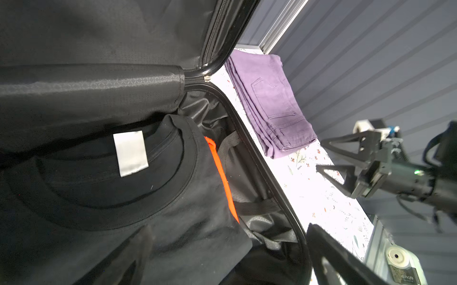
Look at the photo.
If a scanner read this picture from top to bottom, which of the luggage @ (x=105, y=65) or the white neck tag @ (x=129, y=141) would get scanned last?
the white neck tag
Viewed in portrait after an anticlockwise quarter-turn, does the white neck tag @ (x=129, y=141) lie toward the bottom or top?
bottom
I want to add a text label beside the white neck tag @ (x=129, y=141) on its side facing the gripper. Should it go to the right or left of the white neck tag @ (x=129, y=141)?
right
